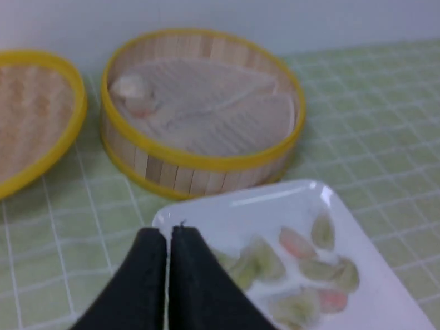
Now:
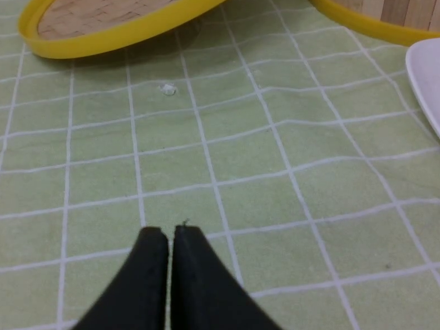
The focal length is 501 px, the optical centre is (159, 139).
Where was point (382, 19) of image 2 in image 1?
[146, 178]
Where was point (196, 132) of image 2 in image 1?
[10, 281]
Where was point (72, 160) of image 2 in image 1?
out of view
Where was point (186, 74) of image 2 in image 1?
[5, 221]
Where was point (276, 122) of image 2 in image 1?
[68, 272]
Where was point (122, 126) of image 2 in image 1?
out of view
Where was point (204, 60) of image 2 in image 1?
[20, 207]
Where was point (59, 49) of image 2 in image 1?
out of view
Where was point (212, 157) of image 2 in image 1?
[20, 305]
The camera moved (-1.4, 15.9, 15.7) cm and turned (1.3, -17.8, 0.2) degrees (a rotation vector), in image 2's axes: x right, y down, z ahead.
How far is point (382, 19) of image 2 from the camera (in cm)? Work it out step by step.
Same point in image 1: (146, 178)
Lens distortion: small
With the camera's turn undone = (146, 178) rotated by (-1.3, 17.8, -0.2) degrees = (306, 191)
Shift in y = 191 - 19 = 172 px
Pixels from centre = 191 - 139 = 52 px
Depth = (focal length · move down - pixels from centre · move ahead) / shift = (501 · 15.9 - 52 · 15.7) / 172 = (7965.9 - 816.4) / 172 = 7149.5 / 172 = 41.6 cm
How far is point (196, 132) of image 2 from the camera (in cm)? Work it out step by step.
Same point in image 1: (10, 281)
Lens distortion: small
With the camera's turn undone = (10, 281) rotated by (-1.3, 17.8, -0.2) degrees = (170, 288)
Shift in y = 288 - 132 = 156 px
Pixels from centre = 288 - 139 = 149 px
Depth = (focal length · move down - pixels from centre · move ahead) / shift = (501 · 15.9 - 149 · 15.7) / 156 = (7965.9 - 2339.3) / 156 = 5626.6 / 156 = 36.1 cm
